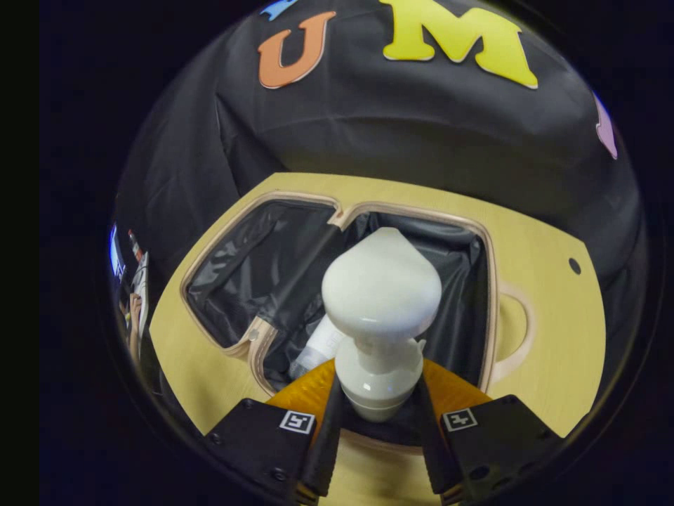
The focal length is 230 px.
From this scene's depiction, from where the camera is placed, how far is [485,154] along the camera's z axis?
1.470ft

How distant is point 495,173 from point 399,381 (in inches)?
24.61

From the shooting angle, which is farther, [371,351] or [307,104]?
[307,104]

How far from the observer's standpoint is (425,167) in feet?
1.732

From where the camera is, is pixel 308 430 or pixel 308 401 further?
pixel 308 401

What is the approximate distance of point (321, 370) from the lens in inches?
4.62

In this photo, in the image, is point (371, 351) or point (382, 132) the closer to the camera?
point (371, 351)

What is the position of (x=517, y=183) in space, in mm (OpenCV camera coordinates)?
(474, -235, 459)

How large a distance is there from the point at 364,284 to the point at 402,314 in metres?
0.016

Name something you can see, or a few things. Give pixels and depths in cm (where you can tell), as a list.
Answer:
- white pump bottle [380,292]: 6.8 cm
- suitcase handle [529,325]
- white tube [321,345]
- pink-rimmed suitcase [488,295]
- wooden table [559,351]

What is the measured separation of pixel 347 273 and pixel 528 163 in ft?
2.090

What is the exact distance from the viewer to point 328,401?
0.085 metres

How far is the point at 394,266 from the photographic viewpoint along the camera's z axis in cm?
7.4

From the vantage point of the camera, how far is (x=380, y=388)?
0.287 ft

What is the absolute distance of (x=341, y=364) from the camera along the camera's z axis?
0.101 meters

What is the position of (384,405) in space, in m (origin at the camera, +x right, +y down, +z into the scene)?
(0.021, 0.089, 0.093)

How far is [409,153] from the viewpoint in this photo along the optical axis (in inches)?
20.05

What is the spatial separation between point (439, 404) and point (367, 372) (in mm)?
38
